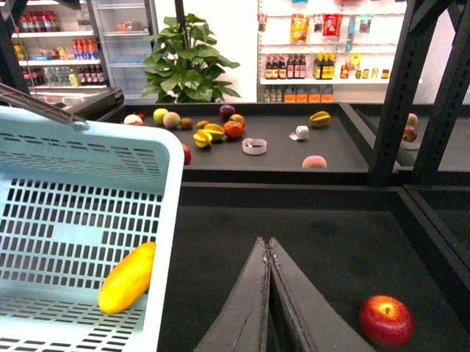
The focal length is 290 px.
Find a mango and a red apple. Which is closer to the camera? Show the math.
Mango: at (128, 279), depth ≈ 42.0 cm
Red apple: at (386, 320), depth ≈ 47.4 cm
Depths: 42.0 < 47.4
Closer to the camera: mango
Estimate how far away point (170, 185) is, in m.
0.33
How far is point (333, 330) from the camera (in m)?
0.06
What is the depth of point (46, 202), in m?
0.52
